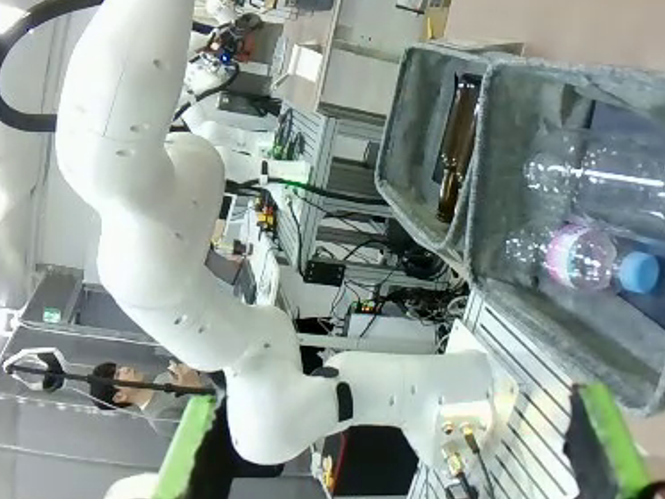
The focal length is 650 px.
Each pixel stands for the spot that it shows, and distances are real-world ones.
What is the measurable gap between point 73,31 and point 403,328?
4234 millimetres

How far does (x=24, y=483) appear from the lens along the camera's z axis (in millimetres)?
3290

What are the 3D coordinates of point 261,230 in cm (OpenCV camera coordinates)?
(-31.4, -8.1, 281.0)

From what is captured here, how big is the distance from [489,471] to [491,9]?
0.669 m

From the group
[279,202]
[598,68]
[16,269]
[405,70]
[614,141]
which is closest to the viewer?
[598,68]

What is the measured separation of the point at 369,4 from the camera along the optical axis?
4.266 metres

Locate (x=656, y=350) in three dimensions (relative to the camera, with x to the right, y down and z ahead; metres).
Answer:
(0.249, 0.081, 0.449)

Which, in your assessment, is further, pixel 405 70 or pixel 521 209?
pixel 405 70

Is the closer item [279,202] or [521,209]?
[521,209]

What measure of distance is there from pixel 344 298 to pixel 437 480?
1.423 metres

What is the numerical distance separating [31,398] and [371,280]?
9.138ft

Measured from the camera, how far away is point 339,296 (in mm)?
2371

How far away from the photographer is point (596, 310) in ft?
1.734

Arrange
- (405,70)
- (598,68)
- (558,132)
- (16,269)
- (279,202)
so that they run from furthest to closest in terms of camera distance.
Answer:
(16,269) > (279,202) > (405,70) > (558,132) > (598,68)

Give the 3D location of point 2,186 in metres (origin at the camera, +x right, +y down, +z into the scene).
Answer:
(-2.328, -0.416, 4.103)

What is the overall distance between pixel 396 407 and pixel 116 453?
330.8cm

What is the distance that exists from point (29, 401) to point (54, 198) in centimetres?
216.5

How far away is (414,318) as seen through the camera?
2.411m

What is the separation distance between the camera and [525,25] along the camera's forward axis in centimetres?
72.1

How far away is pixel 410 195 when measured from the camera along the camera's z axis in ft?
2.972

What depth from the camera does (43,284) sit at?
533.6cm

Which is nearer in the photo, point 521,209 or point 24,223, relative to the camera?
point 521,209

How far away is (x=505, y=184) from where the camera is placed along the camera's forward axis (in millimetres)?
594
